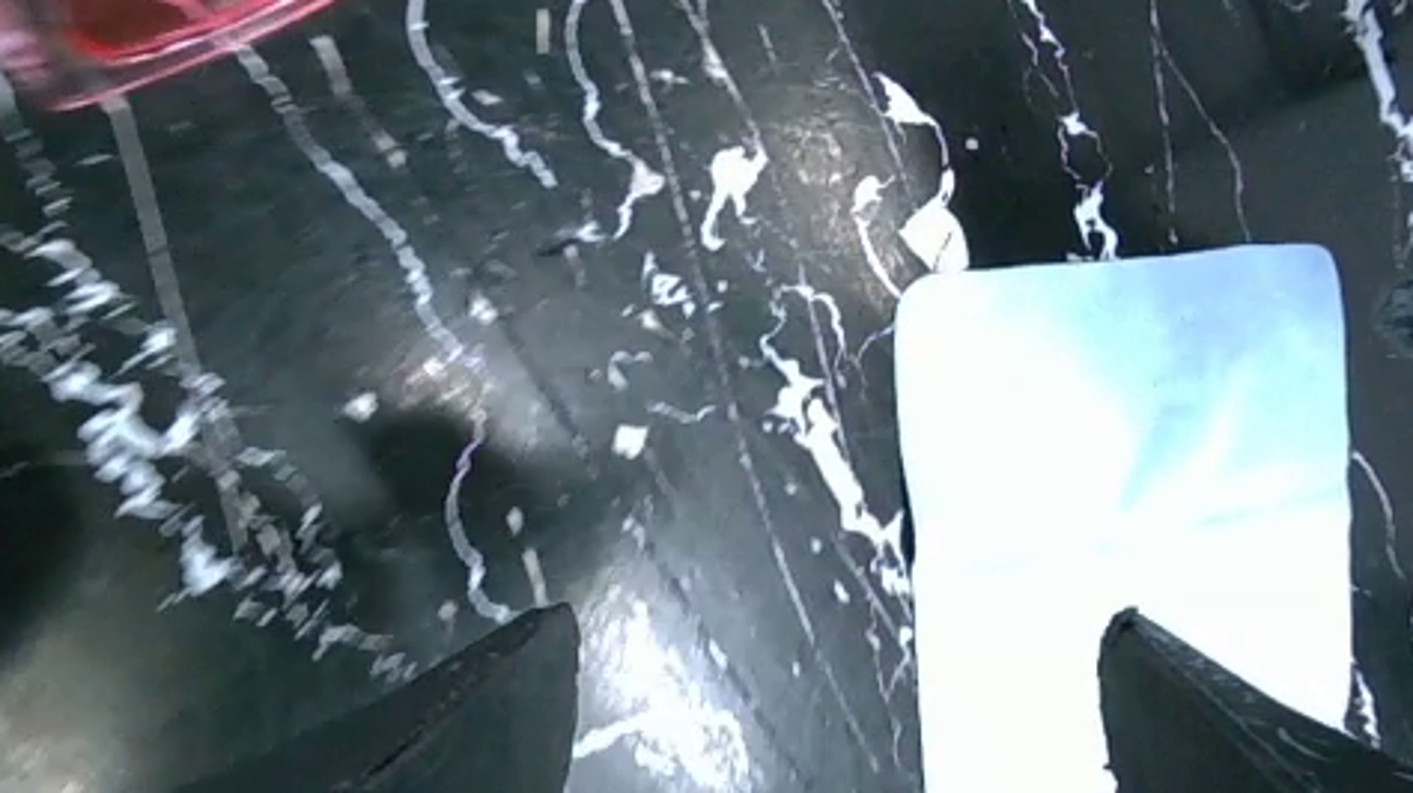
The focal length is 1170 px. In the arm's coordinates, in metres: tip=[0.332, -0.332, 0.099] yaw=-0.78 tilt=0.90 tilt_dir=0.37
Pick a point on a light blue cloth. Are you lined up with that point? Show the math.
Light blue cloth: pixel (1122, 430)
Where the gripper would land if lowered vertically: (628, 562)
Offset right in the picture: about 0.122 m
Offset up in the picture: about 0.026 m
Picture right, in the arm's axes = (cos(yaw), sin(yaw)) = (cos(-0.78), sin(-0.78)) = (0.711, -0.703)
Picture up, in the arm's axes = (-sin(yaw), cos(yaw)) = (0.703, 0.711)
Move = offset right * picture right + offset up * picture up = 0.122 * (0.711, -0.703) + 0.026 * (0.703, 0.711) = (0.105, -0.067) m
New position = tip + move = (0.332, -0.332) + (0.105, -0.067) = (0.437, -0.399) m
Length of the move = sqrt(0.105^2 + (-0.067)^2) = 0.125 m
Lined up (within 0.02 m)? 0.125 >= 0.02, so no
